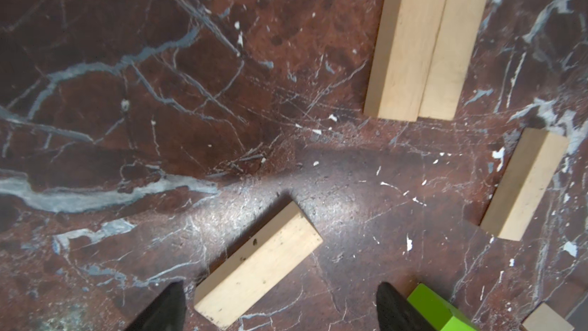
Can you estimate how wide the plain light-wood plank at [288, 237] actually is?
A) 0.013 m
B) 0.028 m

B

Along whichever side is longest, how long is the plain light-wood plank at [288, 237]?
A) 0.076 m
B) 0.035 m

A

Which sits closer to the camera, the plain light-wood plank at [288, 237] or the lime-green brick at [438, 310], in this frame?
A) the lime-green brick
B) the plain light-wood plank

B

